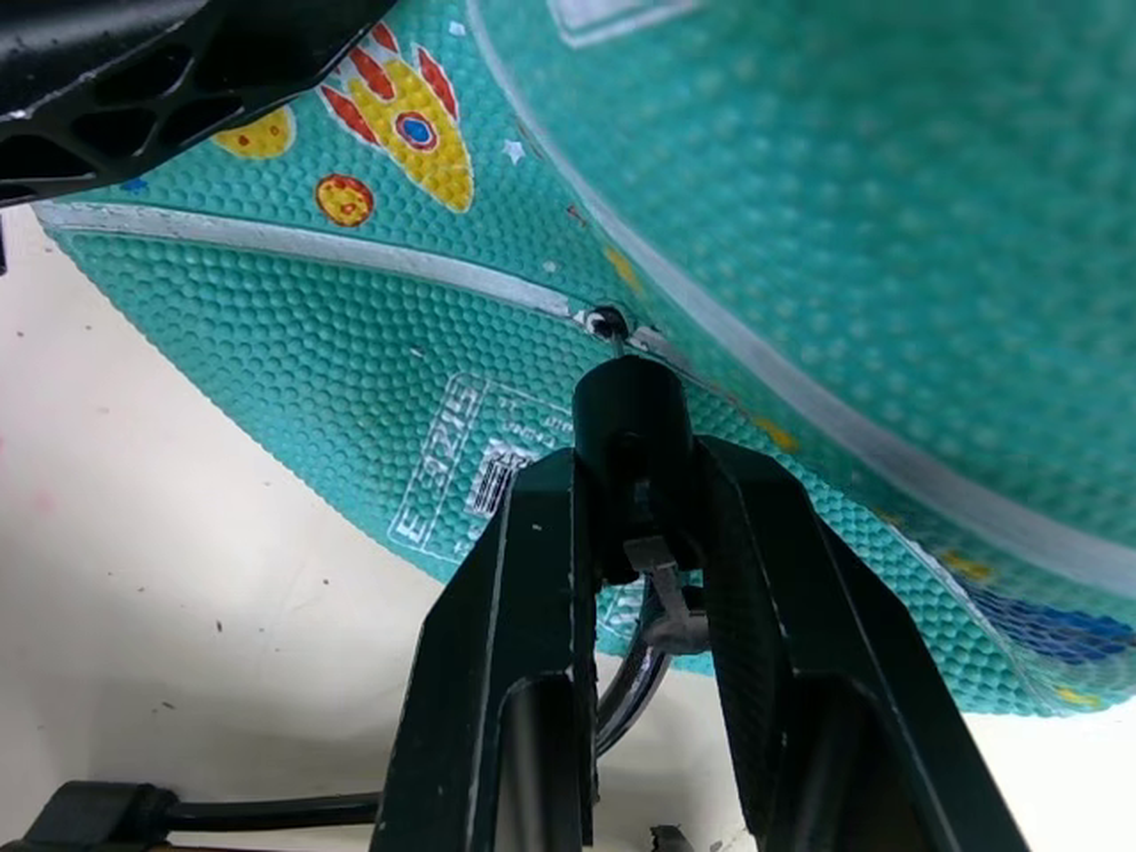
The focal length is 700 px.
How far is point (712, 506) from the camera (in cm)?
9.0
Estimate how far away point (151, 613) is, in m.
0.200
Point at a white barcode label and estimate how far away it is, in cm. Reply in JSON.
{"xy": [483, 492], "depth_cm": 12.2}
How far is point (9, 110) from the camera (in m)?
0.074
